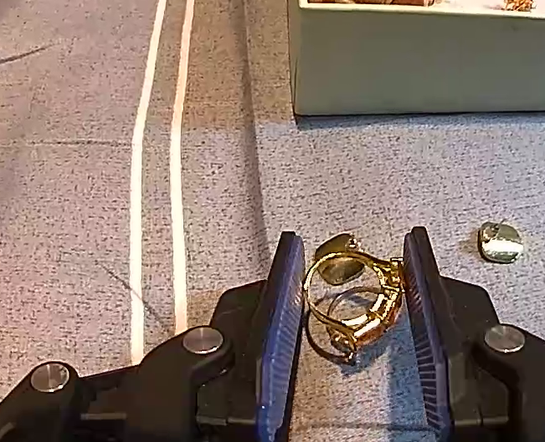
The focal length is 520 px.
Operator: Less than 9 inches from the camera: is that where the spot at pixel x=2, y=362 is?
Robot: yes
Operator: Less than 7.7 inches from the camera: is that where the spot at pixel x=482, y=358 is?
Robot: yes
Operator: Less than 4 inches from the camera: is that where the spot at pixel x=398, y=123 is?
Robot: no
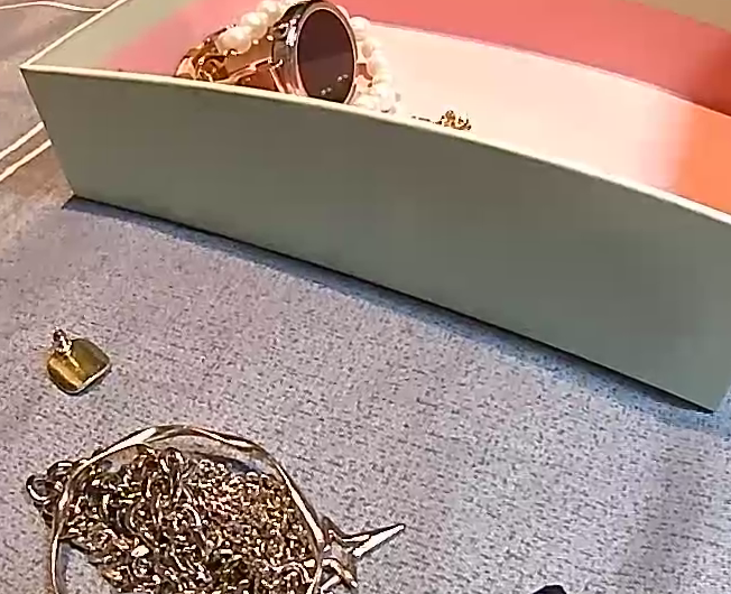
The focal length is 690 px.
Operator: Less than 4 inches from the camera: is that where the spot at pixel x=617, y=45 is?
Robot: no
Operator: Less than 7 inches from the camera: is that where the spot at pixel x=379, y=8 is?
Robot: no
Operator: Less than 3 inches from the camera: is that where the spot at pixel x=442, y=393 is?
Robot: no
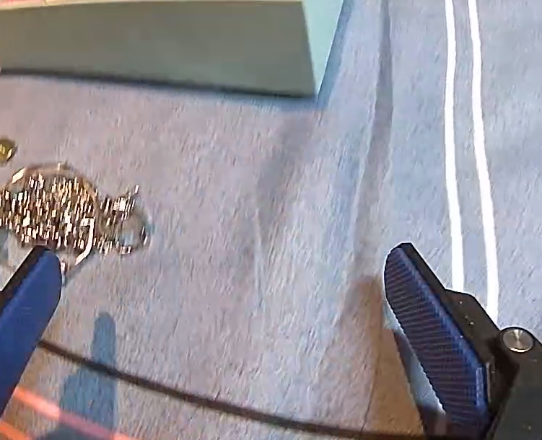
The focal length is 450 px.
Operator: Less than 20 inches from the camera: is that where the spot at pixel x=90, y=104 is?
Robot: yes
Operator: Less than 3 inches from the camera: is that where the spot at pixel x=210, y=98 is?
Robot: no
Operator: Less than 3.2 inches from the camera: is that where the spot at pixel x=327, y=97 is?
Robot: no
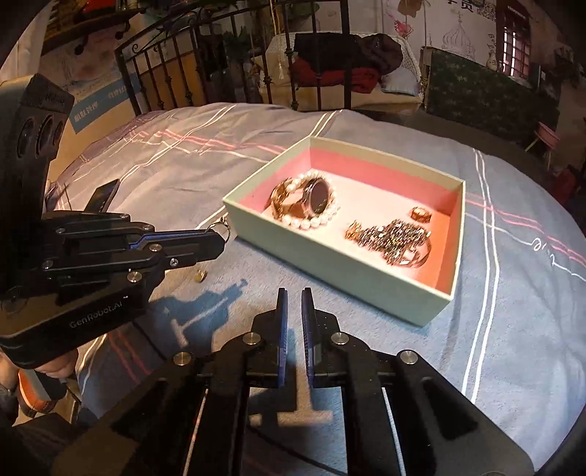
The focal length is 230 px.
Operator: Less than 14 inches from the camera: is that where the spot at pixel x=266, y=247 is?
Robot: yes
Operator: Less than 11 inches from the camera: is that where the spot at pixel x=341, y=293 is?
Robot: yes
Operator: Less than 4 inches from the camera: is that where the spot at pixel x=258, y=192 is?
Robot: no
